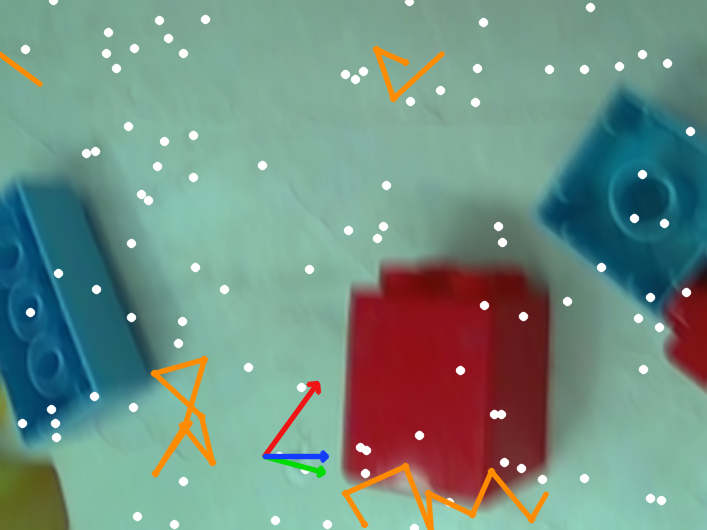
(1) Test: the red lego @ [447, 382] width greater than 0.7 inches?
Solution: Yes
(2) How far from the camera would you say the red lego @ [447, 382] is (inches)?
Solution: 7.8
